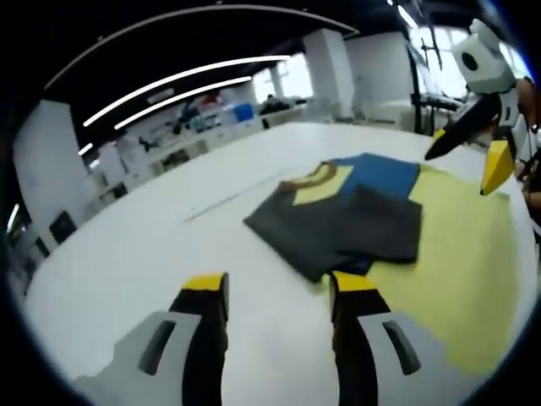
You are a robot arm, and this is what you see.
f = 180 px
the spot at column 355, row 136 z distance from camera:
55 centimetres
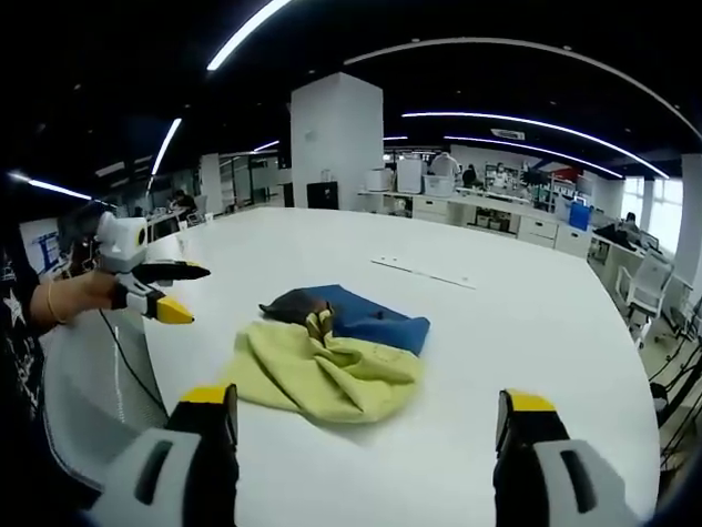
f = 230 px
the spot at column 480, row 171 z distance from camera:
527 centimetres
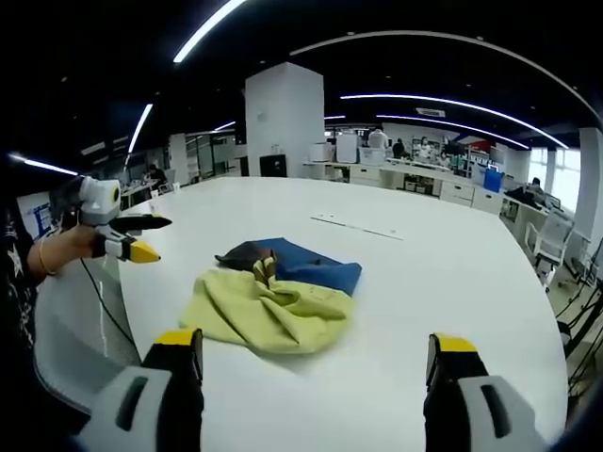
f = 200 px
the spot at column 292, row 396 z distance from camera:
16 centimetres
